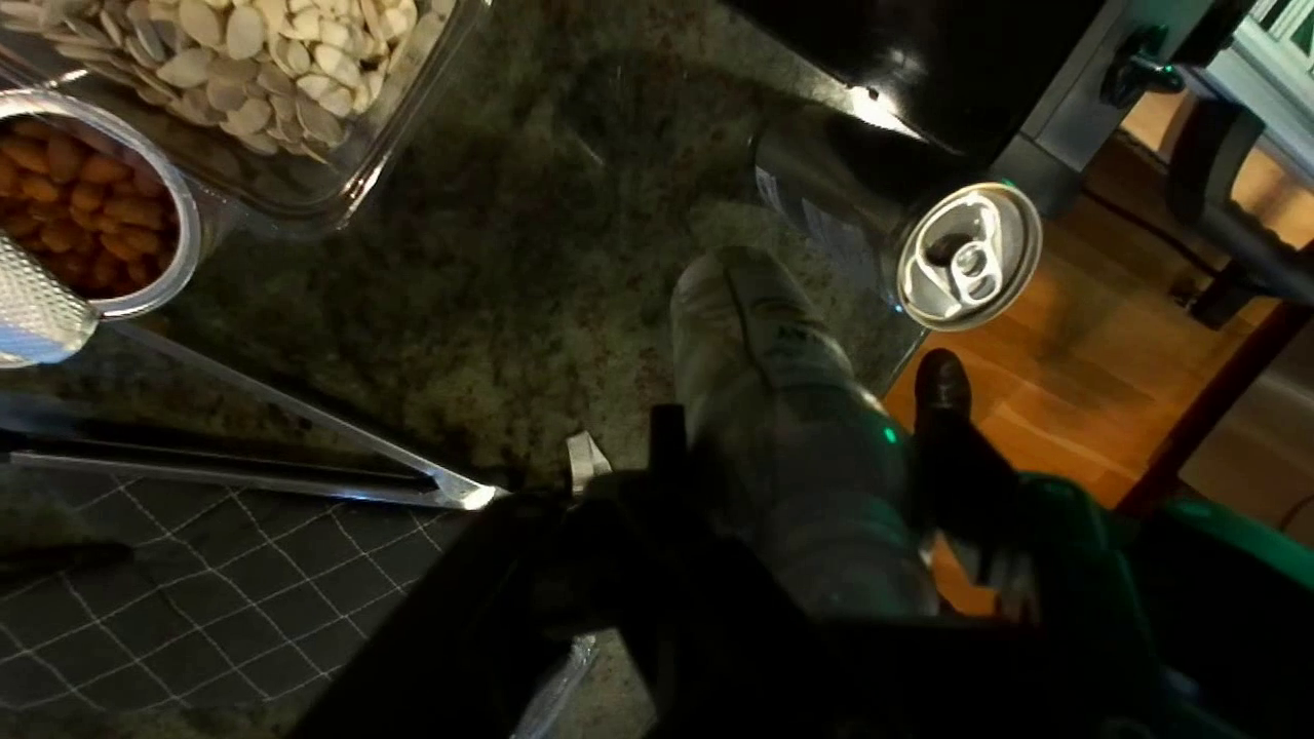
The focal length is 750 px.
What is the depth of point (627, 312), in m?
0.412
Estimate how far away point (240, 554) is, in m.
0.395
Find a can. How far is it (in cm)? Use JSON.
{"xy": [928, 229], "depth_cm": 25.8}
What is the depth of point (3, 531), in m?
0.384
